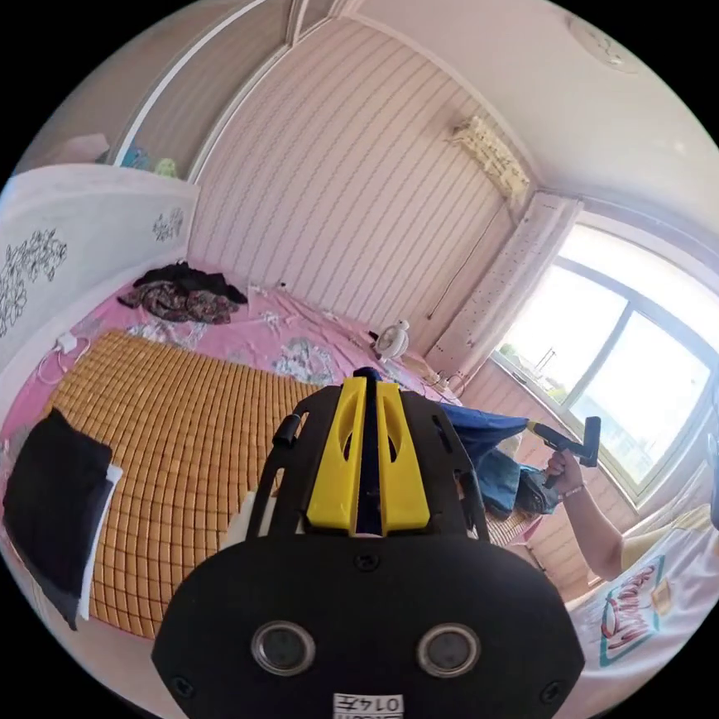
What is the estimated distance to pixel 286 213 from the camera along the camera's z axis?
1.520 meters

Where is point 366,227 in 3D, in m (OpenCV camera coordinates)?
(0.039, -1.081, 1.744)

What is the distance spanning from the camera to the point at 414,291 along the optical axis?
219.2 centimetres

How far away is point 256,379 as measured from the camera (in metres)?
0.816

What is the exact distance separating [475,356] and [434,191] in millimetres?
1557

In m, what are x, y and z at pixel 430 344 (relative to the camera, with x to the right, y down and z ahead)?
(0.813, -0.178, 2.596)

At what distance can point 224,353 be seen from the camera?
0.839 m

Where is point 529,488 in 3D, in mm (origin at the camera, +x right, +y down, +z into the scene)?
(846, 637, 854)

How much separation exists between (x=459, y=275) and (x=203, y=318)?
2278 mm

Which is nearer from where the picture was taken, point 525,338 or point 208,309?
point 208,309

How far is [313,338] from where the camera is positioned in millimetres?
1358

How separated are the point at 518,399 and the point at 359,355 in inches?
57.38

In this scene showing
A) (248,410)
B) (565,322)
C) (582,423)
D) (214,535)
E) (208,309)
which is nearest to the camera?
(214,535)

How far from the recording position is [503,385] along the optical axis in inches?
73.73

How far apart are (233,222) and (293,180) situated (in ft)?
1.725

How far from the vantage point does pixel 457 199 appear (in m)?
1.765

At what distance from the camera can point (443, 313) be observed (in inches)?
95.23

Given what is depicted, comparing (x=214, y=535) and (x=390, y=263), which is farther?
(x=390, y=263)

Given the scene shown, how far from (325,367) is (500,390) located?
1.649 metres

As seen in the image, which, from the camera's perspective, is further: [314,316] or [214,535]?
[314,316]

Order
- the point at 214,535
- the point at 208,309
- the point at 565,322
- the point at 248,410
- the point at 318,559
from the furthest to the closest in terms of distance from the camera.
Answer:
the point at 565,322, the point at 208,309, the point at 248,410, the point at 214,535, the point at 318,559

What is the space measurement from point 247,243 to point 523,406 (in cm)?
259.7

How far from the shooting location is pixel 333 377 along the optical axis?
43.58 inches
